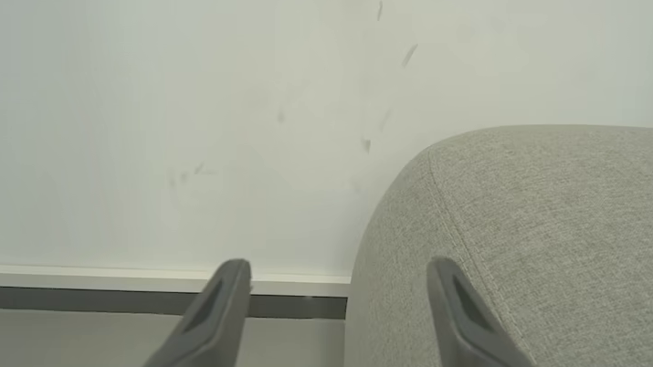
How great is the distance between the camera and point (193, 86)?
0.45 m

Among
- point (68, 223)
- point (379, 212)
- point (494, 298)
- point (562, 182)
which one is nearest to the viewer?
point (494, 298)

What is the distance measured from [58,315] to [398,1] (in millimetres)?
526

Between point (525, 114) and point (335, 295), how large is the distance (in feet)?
0.95

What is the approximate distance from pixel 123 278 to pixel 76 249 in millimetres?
62

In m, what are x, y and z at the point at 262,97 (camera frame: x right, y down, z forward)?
(-0.059, -0.080, 0.450)

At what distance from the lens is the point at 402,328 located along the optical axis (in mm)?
216

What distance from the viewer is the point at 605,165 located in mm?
232

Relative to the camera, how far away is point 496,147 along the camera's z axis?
0.912ft

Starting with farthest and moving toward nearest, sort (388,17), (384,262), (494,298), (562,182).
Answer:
(388,17)
(384,262)
(562,182)
(494,298)

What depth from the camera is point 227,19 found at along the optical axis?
0.42m

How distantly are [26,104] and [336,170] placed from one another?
0.990ft

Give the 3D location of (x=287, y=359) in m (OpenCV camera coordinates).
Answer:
(-0.047, 0.206, 0.511)

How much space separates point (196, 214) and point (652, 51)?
0.48 m

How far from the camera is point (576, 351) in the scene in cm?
13.9

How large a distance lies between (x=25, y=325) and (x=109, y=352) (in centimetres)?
11.9

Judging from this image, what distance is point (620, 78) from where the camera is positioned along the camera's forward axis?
43.4 cm

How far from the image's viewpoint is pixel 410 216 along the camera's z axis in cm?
26.5

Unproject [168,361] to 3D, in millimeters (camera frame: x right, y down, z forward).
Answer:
(-29, 32, 80)

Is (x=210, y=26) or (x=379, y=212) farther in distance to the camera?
(x=210, y=26)

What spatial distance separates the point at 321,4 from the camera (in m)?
0.41

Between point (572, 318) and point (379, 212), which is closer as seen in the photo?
point (572, 318)

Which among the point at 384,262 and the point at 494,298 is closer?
the point at 494,298
